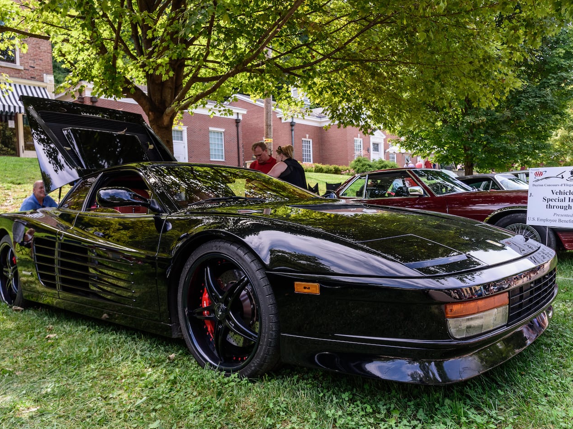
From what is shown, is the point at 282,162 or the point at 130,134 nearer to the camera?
the point at 130,134

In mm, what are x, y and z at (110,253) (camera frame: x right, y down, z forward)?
(-1183, 266, 2997)

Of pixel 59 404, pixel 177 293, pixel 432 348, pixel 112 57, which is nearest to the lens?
pixel 432 348

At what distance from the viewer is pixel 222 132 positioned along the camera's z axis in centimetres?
2378

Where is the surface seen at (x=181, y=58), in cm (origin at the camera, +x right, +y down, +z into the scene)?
(-156, -232, 665)

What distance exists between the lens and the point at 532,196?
4.82 m

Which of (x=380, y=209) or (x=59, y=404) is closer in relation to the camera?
(x=59, y=404)

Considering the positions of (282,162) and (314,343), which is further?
(282,162)

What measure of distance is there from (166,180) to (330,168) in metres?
22.1

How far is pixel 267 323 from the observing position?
2.22 m

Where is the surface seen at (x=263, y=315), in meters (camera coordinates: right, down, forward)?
(-0.11, 0.51, 2.23)

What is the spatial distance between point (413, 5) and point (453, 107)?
16.3 feet

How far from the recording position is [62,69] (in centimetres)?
2623

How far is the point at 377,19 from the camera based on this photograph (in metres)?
6.52

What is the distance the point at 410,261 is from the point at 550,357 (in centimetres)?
129

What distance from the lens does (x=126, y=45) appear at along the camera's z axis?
7236 millimetres

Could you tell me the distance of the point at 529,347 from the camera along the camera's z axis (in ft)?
8.89

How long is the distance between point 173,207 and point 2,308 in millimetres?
2439

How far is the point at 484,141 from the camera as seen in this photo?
1206 centimetres

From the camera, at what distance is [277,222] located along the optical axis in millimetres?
2412

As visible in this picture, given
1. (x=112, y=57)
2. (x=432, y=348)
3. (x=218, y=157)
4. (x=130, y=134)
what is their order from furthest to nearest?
1. (x=218, y=157)
2. (x=112, y=57)
3. (x=130, y=134)
4. (x=432, y=348)

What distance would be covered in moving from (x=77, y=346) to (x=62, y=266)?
2.28 ft

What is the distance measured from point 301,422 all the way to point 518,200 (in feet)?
16.9
